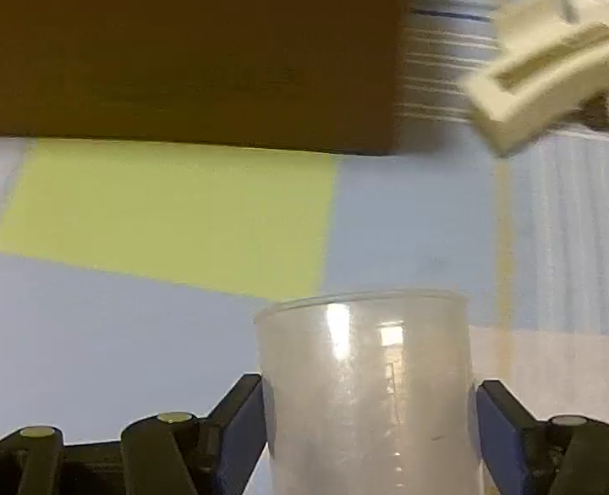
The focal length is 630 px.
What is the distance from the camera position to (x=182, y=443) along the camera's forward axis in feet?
0.346

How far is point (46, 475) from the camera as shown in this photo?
8.2cm

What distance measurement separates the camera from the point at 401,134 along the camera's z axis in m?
0.267

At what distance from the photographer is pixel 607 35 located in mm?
244

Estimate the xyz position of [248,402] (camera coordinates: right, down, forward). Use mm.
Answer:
(-12, 33, 131)

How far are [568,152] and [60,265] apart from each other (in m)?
0.222

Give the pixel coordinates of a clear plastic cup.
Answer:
(370,378)

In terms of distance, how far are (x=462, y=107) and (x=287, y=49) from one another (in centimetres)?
9.9

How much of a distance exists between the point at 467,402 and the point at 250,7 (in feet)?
0.461

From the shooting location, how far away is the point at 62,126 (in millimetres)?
268

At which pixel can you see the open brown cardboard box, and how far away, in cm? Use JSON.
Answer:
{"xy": [93, 57], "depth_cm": 22.6}

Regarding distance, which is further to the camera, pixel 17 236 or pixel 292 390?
pixel 17 236

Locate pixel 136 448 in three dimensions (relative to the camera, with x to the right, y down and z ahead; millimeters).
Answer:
(-27, 32, 94)

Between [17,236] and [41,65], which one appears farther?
[17,236]

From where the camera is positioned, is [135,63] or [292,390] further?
[135,63]

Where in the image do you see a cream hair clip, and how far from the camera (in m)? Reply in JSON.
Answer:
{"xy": [559, 66], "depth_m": 0.239}

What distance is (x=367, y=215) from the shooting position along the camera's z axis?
0.248 metres

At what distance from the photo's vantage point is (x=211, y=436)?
110 millimetres

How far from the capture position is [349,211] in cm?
25.0

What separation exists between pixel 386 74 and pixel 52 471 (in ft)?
0.582
